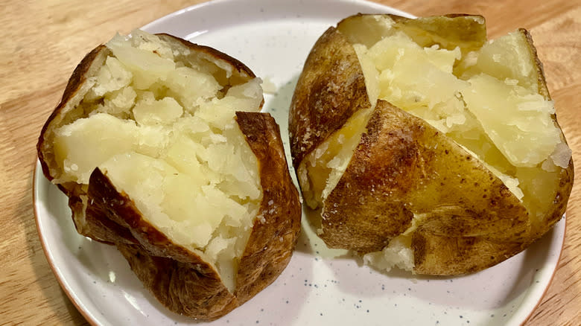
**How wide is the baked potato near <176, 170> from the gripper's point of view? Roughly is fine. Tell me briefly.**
About 8 cm.

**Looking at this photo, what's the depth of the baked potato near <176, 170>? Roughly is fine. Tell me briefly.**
Estimated at 25 cm.

